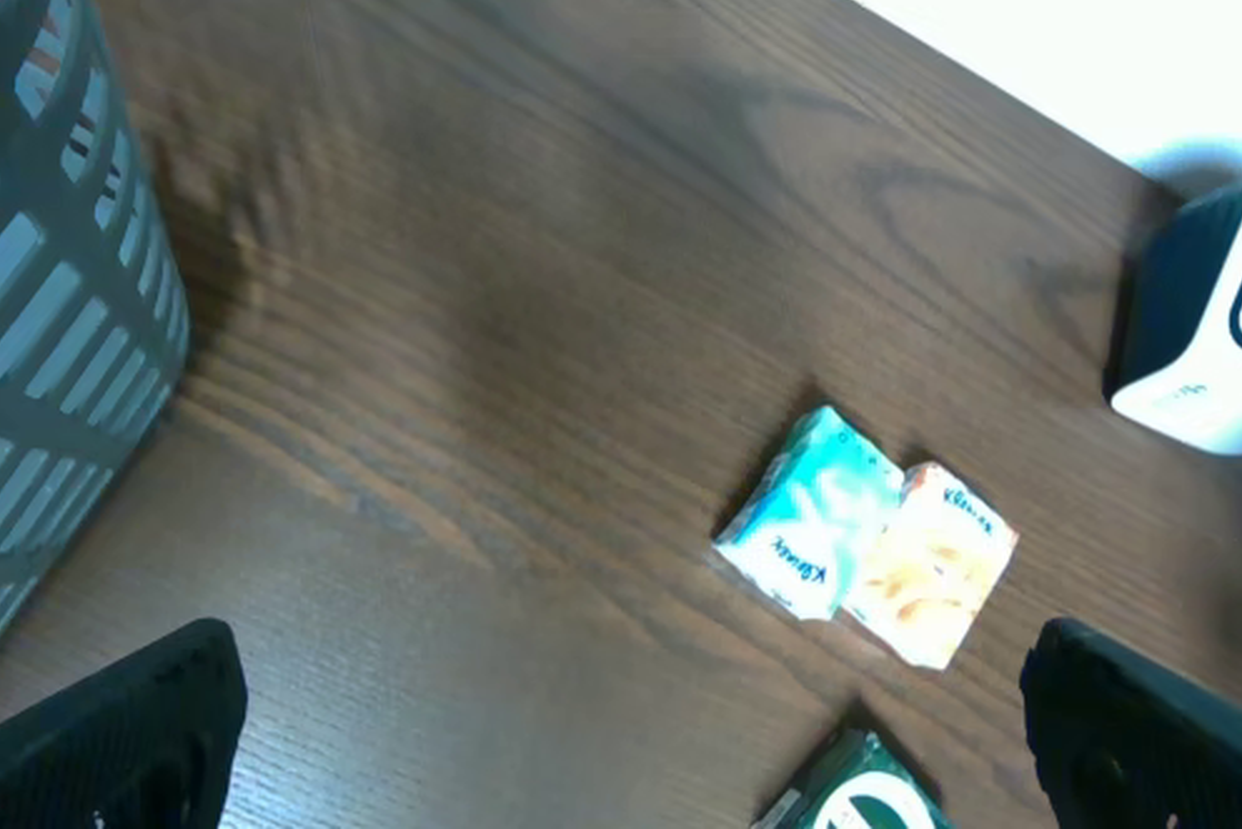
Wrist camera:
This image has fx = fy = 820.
Tell me how wide the packet at x=825, y=502 is.
Answer:
1.9 inches.
Longest visible extent of the packet at x=825, y=502?
Answer:
3.1 inches.
If I'm looking through this camera, how far away is the packet at x=825, y=502?
Answer:
13.1 inches.
